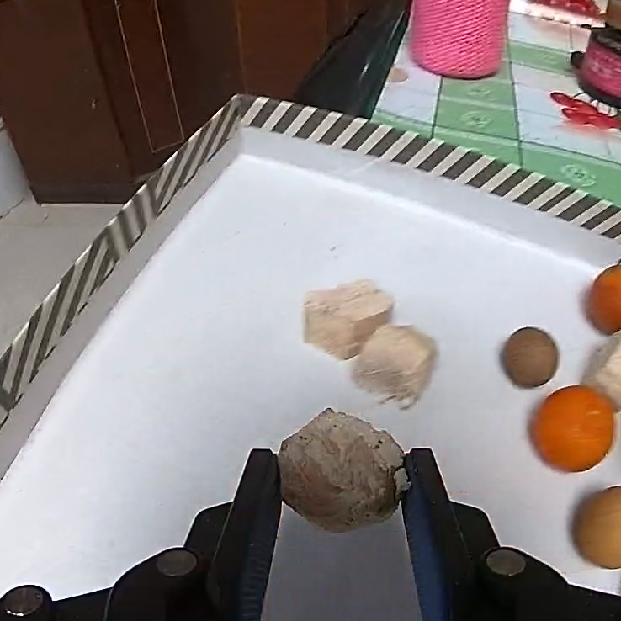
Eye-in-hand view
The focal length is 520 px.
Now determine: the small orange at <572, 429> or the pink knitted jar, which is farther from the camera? The pink knitted jar.
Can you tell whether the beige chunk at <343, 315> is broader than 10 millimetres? Yes.
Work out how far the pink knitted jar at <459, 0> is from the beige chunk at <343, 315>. About 280 millimetres.
